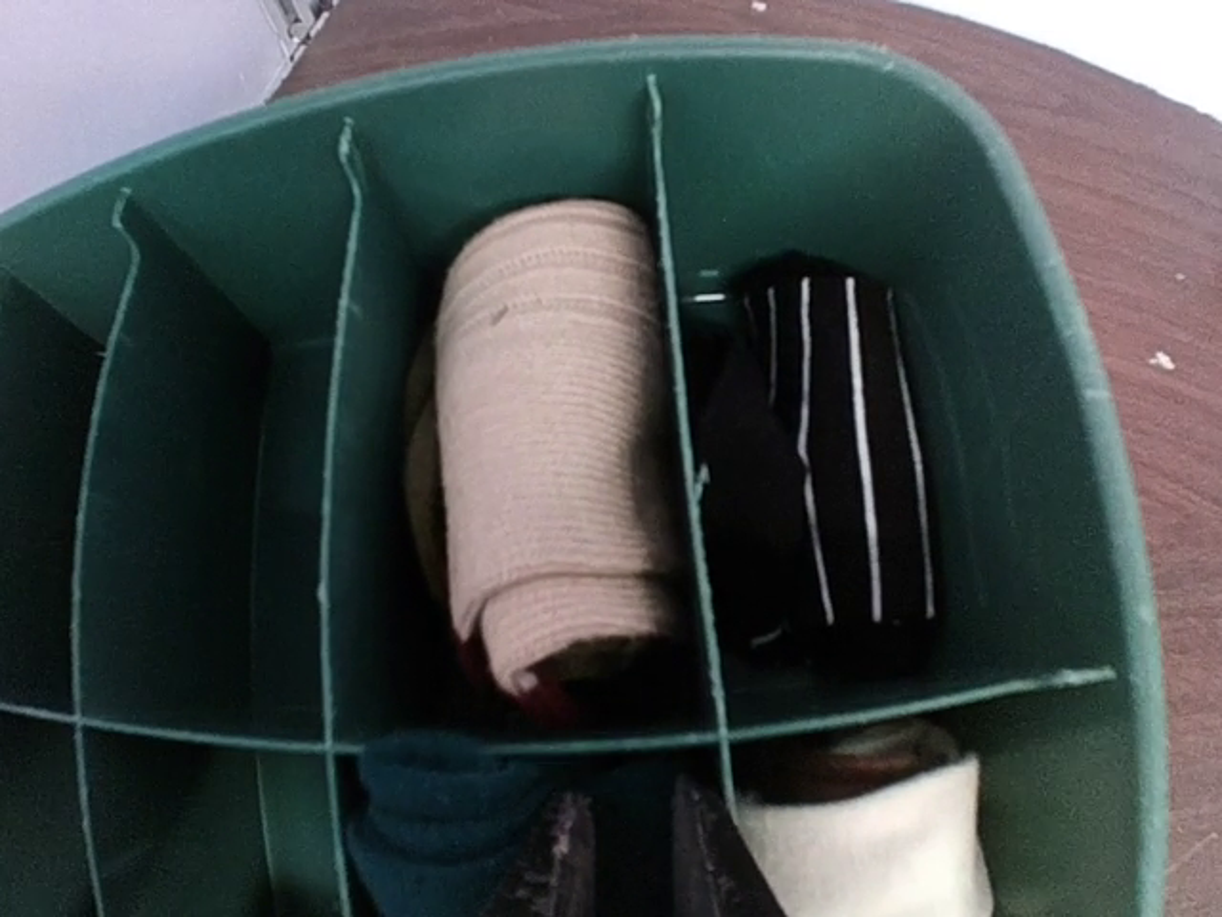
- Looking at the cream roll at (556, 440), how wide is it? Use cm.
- Approximately 4.0 cm.
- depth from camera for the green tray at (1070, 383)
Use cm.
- Approximately 8.3 cm.
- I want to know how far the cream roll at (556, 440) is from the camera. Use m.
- Approximately 0.103 m.
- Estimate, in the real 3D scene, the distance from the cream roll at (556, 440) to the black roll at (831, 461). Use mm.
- Approximately 60 mm.
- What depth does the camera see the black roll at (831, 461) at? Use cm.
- Approximately 12.9 cm.
